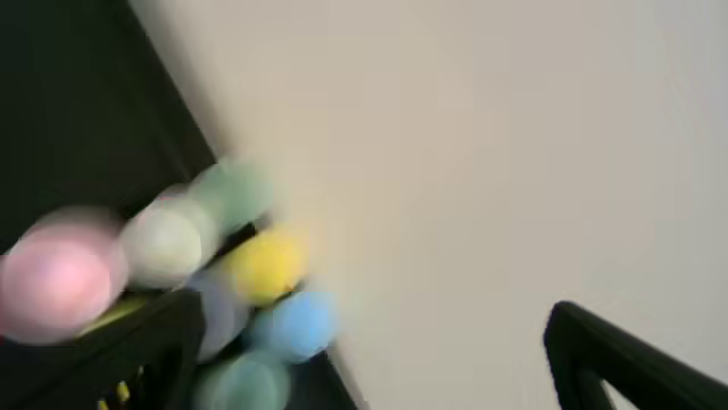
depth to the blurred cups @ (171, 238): 0.356 meters
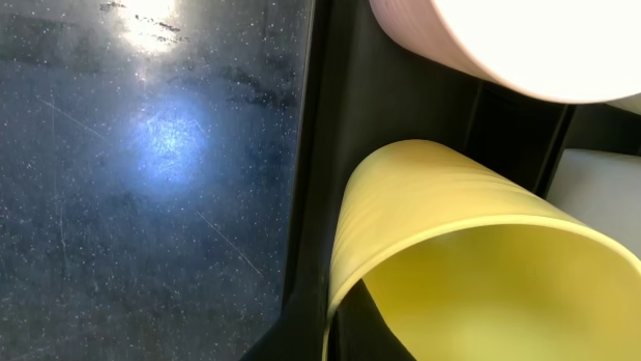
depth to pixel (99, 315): 0.169 meters
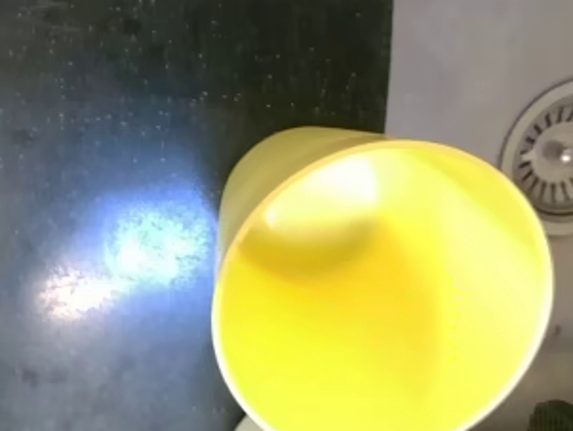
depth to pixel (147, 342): 0.216 meters
